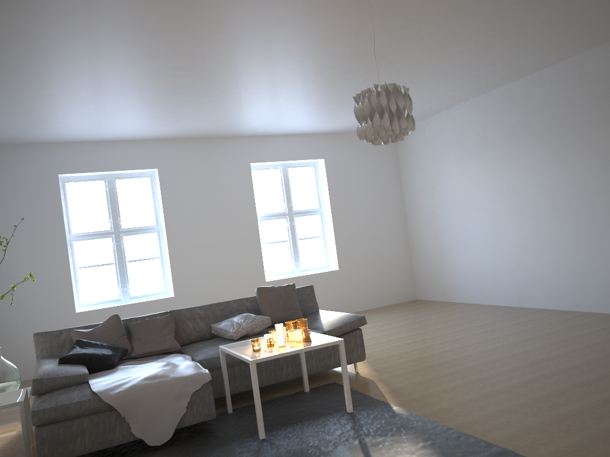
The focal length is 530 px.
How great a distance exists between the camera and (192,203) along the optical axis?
7.17 metres

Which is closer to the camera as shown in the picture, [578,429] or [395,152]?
[578,429]

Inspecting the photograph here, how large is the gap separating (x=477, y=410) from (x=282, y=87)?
3.61 meters

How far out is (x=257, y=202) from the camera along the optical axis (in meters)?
7.84

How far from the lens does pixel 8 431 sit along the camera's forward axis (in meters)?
4.20

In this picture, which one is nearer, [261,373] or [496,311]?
[261,373]

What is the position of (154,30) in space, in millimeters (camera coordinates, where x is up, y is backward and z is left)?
(1434, -3659, 1042)

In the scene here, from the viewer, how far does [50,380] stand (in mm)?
3436

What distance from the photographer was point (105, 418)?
325 centimetres

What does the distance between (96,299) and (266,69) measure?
3866 mm

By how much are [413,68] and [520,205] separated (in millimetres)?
2383

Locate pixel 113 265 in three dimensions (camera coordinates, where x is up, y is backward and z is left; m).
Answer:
(-0.38, -6.93, 2.51)

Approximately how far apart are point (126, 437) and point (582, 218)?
16.7 ft

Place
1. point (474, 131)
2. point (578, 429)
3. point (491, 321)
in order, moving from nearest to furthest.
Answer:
1. point (578, 429)
2. point (491, 321)
3. point (474, 131)

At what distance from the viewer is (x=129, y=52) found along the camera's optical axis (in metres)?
3.99

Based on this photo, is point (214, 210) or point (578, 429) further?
point (214, 210)

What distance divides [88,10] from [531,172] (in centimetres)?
513

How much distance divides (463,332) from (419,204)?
308cm

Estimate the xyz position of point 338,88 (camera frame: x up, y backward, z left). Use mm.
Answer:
(1607, -5712, -364)

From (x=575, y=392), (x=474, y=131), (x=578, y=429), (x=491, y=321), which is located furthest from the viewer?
(x=474, y=131)

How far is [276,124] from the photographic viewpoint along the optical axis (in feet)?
23.0

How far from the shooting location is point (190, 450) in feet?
10.7

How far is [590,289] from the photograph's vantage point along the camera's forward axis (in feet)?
19.1
